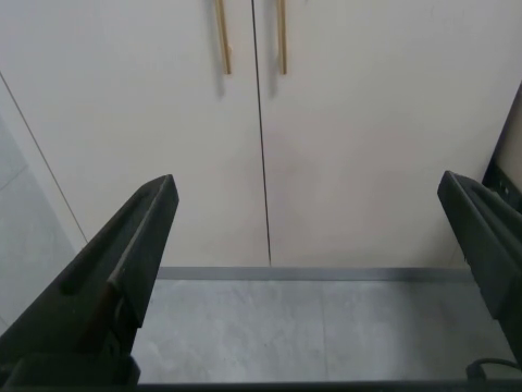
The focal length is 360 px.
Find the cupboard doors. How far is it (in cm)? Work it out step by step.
Location: (373, 109)
Endpoints: (262, 133), (499, 133)
Apparent size = 499 - 262 = 237 px
True size: about 37.1 cm
Depth = focal length * true size / apparent size = 360 * 37.1 / 237 = 56.4 cm
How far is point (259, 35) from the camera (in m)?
0.470
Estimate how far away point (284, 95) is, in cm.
52.3
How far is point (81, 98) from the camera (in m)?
0.529
